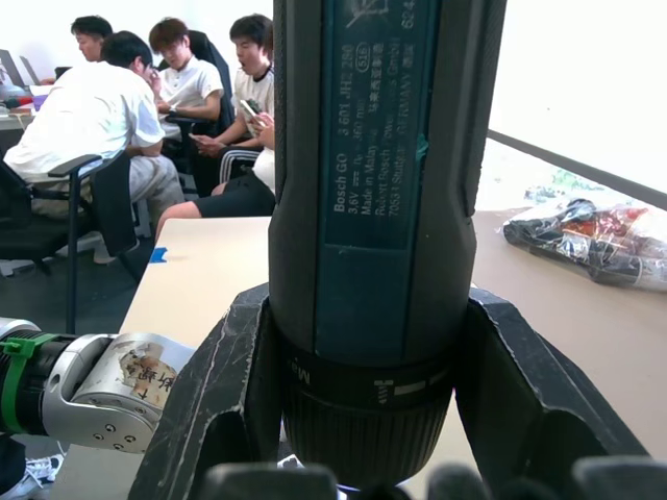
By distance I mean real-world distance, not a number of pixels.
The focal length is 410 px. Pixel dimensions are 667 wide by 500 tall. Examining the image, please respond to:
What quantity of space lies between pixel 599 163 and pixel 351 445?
993 mm

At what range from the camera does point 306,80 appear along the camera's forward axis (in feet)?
0.193

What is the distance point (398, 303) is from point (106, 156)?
64.44 inches

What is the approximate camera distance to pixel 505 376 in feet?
0.204

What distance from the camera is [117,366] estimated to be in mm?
223

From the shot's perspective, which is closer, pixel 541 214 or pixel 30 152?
pixel 541 214

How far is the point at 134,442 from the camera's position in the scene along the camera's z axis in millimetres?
218

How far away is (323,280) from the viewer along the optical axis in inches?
2.55

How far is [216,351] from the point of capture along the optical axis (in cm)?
6.5

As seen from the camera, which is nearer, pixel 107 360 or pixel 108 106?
pixel 107 360

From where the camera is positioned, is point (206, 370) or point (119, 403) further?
point (119, 403)

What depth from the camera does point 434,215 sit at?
0.061m

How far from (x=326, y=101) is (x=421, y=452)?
6.9cm

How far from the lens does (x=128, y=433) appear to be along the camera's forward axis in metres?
0.216

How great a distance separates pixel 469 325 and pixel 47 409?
0.238 m

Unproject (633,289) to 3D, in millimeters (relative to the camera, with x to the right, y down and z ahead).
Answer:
(373, 50, 510)

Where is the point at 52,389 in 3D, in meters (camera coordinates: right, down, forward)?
(-0.151, 0.074, 0.216)
